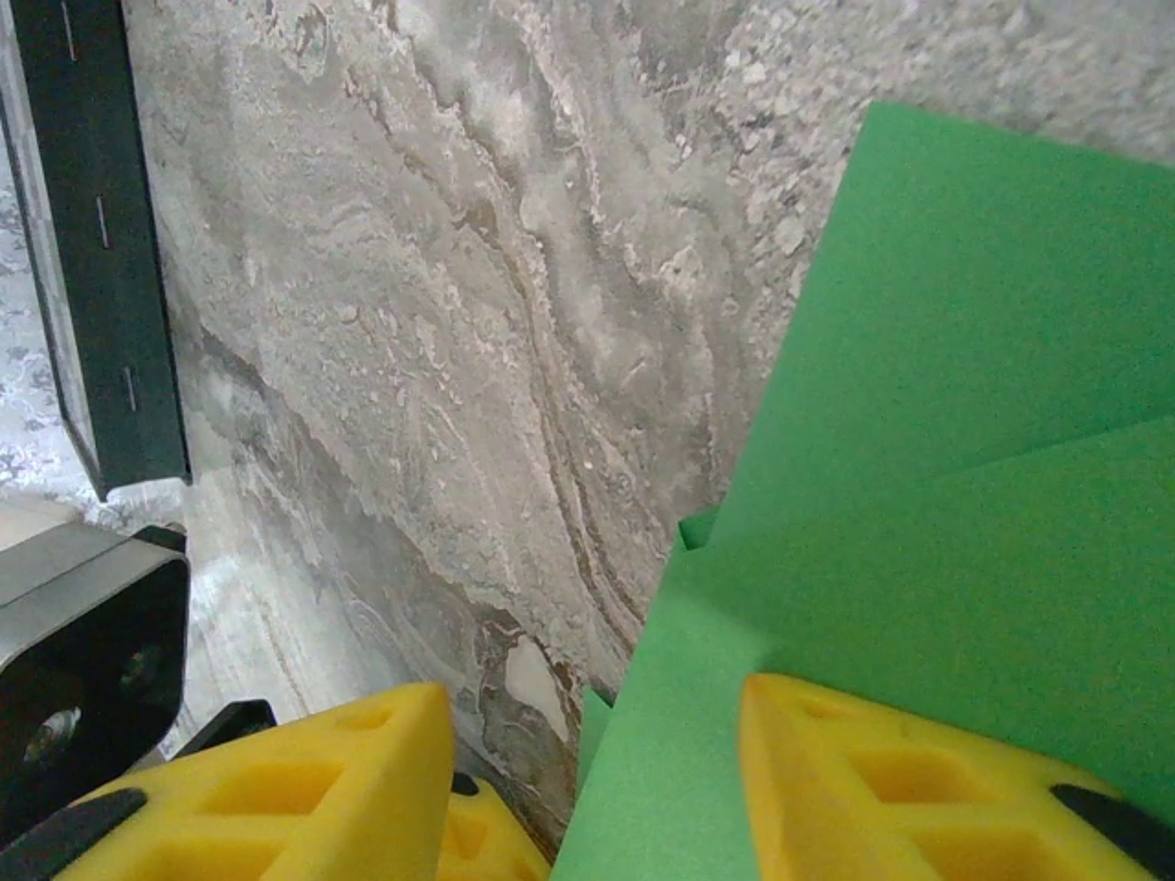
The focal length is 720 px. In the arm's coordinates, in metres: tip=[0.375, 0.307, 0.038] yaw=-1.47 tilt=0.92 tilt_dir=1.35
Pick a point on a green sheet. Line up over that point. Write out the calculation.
Green sheet: at (984, 316)
Where the gripper would land: (684, 672)
Gap right in the picture ≈ 0.037 m
Gap up in the picture ≈ 0.051 m
Picture right, in the arm's axes = (cos(yaw), sin(yaw)) = (cos(-1.47), sin(-1.47)) = (0.101, -0.995)
Picture up, in the arm's axes = (-sin(yaw), cos(yaw)) = (0.995, 0.101)
Move = gap right * picture right + gap up * picture up = 0.037 * (0.101, -0.995) + 0.051 * (0.995, 0.101) = (0.054, -0.032) m
Target = tip + move = (0.375, 0.307) + (0.054, -0.032) = (0.429, 0.275) m
Length of the move = sqrt(0.054^2 + (-0.032)^2) = 0.063 m
Lined up to begin with (within 0.02 m)? 0.063 >= 0.02, so no
